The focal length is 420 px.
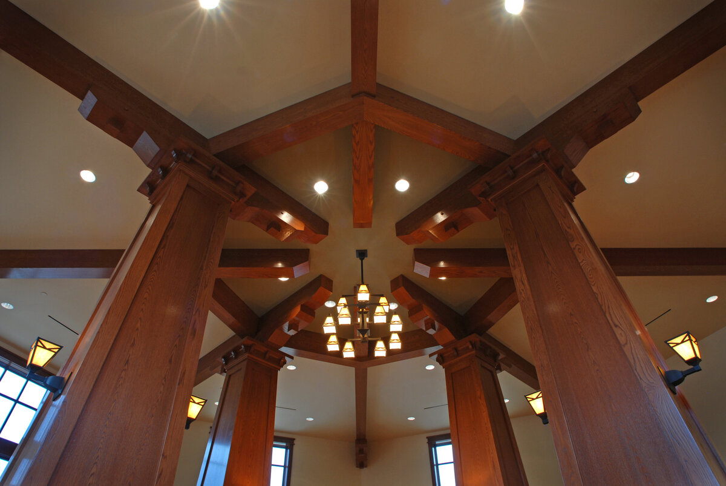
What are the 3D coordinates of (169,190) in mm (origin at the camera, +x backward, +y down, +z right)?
(-3535, -437, -1627)

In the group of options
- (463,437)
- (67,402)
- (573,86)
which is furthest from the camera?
(463,437)

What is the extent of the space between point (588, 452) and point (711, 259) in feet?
14.7

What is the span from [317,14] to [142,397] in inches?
125

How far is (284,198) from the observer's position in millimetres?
5059

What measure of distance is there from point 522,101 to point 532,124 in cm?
28

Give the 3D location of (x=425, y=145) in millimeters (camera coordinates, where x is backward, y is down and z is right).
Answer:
(-4684, -1083, 689)

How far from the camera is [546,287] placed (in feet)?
10.6

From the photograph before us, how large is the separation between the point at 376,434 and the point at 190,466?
13.9 ft

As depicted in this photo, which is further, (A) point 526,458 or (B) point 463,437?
(A) point 526,458

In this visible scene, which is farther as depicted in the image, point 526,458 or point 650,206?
point 526,458

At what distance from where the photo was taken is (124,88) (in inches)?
146

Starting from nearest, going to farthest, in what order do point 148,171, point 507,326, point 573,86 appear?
1. point 573,86
2. point 148,171
3. point 507,326

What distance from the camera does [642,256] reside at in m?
5.50

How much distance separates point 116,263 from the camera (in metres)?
5.39

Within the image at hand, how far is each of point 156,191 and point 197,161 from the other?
448mm

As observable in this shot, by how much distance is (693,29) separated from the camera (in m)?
3.36

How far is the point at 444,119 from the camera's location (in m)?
4.15

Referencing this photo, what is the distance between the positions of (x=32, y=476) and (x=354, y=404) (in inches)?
305

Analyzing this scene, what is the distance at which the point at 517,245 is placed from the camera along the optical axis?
3666 millimetres

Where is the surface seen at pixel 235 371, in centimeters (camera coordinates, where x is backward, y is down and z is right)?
(-634, 193, -192)

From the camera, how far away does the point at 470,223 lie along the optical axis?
4.73 m
